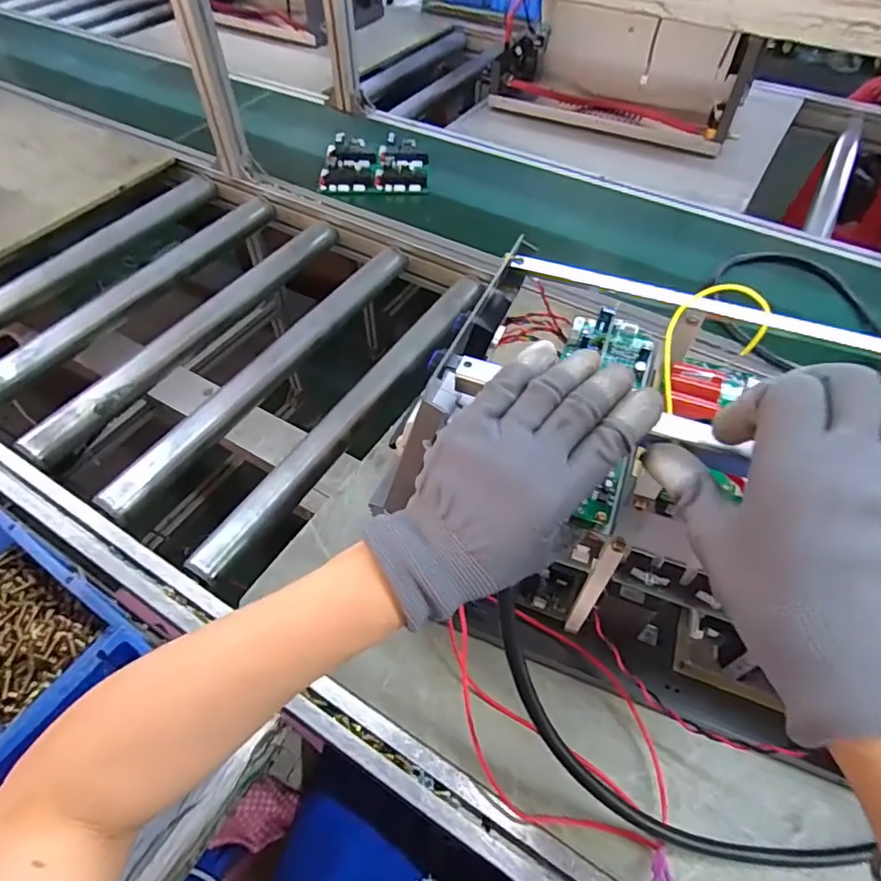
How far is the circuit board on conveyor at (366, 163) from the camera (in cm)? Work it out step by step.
Endpoints: (323, 163), (428, 163)
Actual size ≈ 19.9 cm
Size in the image = 428 - 323 = 105 px
Focal length ≈ 550 px
Distance from the camera = focal length · actual size / size in the image = 550 · 19.9 / 105 = 104.2 cm
